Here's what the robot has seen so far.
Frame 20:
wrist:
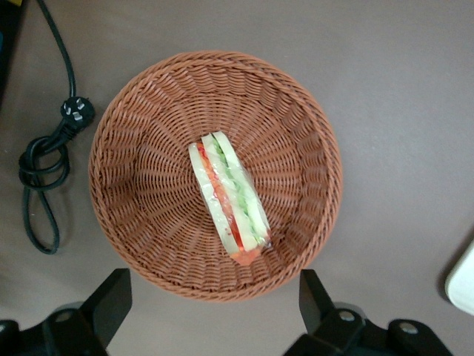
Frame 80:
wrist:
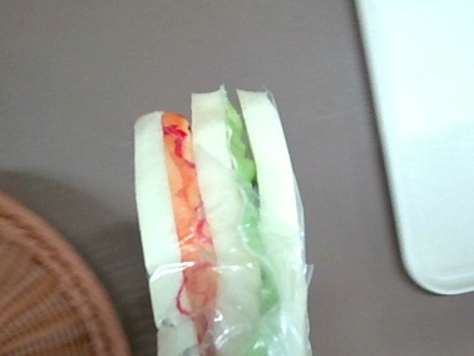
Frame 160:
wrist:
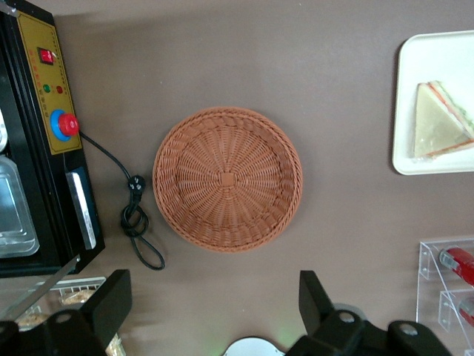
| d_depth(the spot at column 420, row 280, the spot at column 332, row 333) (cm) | 56.3 |
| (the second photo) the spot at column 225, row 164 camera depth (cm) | 14.1 |
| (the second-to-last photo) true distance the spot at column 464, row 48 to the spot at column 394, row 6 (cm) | 5.8 |
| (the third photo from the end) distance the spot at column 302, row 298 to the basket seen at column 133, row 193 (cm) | 29.5 |
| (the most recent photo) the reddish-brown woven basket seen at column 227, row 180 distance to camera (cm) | 59.8 |
